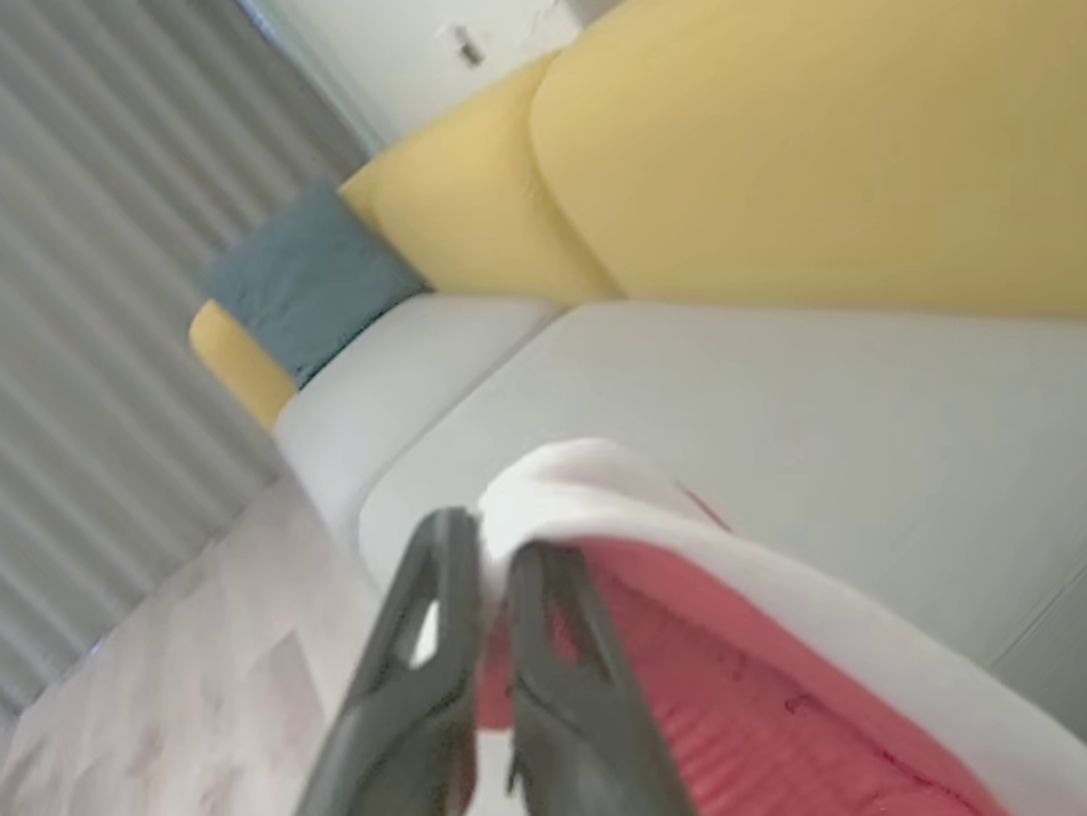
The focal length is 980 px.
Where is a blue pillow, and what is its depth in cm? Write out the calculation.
Location: (313, 277)
Endpoints: (249, 331), (373, 235)
Span in pixels = sqrt((373 - 249)^2 + (331 - 235)^2) = 157 px
Actual span ≈ 42.4 cm
Distance from the camera = focal length * actual span / span in pixels = 980 * 42.4 / 157 = 264.7 cm
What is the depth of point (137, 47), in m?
3.341
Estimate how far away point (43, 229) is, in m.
3.325
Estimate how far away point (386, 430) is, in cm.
174.3
